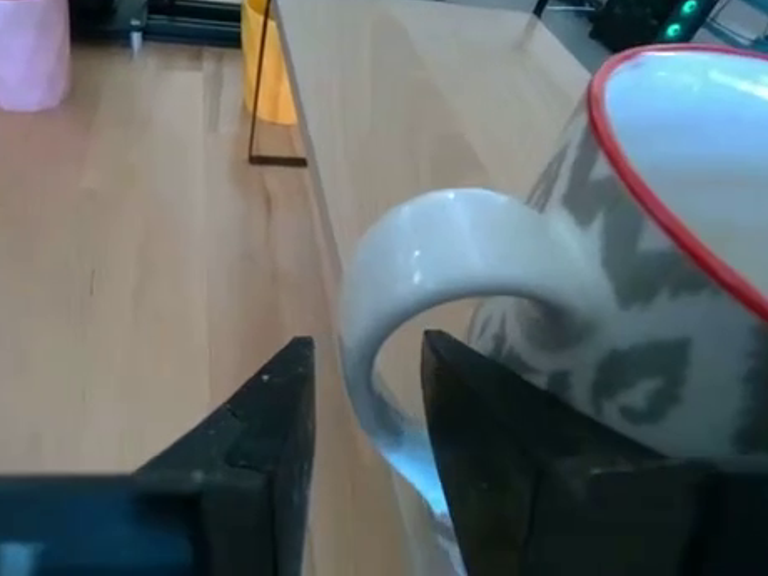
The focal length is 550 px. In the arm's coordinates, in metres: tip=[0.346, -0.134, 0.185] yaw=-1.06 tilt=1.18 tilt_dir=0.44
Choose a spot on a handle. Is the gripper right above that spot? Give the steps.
Handle: at (371, 414)
Spot straight below the gripper: (359, 369)
Offset right in the image ~ 0.001 m
Offset up in the image ~ -0.012 m
Image right, in the arm's axes = (cos(yaw), sin(yaw)) = (cos(-1.06), sin(-1.06)) = (0.489, -0.872)
Image up, in the arm's axes = (-sin(yaw), cos(yaw)) = (0.872, 0.489)
Move = offset right * image right + offset up * image up = 0.001 * (0.489, -0.872) + (-0.012) * (0.872, 0.489) = (-0.010, -0.007) m
Goal = tip + move = (0.346, -0.134) + (-0.010, -0.007) = (0.336, -0.141) m
Length of the move = sqrt((-0.010)**2 + (-0.007)**2) = 0.012 m
Lined up (within 0.02 m)? 0.012 < 0.02, so yes
